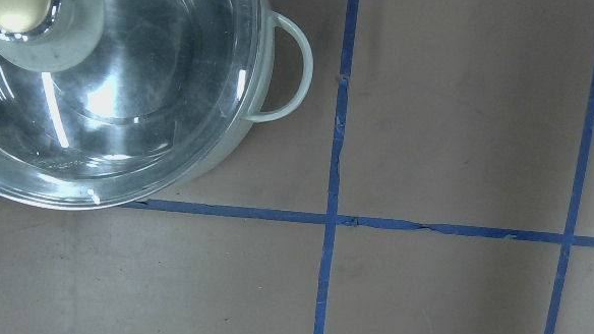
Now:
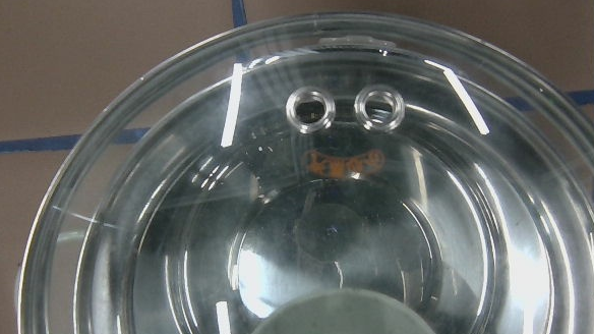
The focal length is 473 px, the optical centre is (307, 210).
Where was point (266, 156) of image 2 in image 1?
out of view
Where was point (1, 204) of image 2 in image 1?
out of view
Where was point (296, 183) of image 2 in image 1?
out of view
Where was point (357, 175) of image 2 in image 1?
out of view
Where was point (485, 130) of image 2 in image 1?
out of view
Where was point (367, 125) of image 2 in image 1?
out of view
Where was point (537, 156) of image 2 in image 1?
out of view
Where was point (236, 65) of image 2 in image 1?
out of view
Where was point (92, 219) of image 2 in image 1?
out of view
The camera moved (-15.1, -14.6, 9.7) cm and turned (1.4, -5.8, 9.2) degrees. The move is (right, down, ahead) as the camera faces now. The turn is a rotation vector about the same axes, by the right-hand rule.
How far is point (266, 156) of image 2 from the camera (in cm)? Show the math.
Same point in image 1: out of view, so can't triangulate
Depth ≈ 22.3 cm
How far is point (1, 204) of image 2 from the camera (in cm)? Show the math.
Same point in image 1: out of view, so can't triangulate
Depth ≈ 34.6 cm
